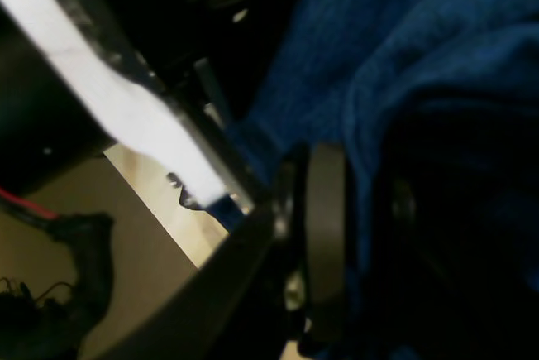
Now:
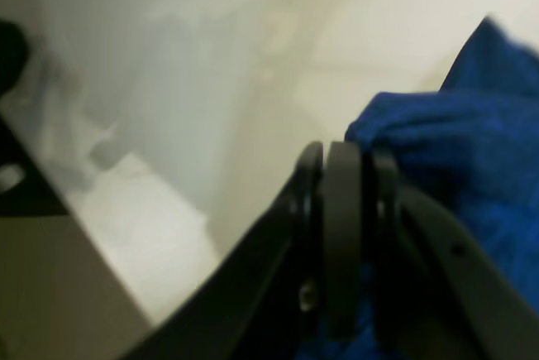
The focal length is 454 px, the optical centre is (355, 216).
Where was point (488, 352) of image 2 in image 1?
on the gripper
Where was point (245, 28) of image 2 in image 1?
out of view
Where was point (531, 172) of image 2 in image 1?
out of view
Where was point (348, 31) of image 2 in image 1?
out of view
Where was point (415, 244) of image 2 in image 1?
on the gripper
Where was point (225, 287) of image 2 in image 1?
on the gripper
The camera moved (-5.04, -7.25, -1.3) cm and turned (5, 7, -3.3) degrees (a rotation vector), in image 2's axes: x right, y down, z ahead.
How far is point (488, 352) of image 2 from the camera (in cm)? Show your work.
In image 1: it moves with the camera, so can't triangulate
Depth ≈ 6.0 cm
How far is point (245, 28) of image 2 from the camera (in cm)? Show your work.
In image 1: out of view, so can't triangulate
Depth ≈ 23.3 cm
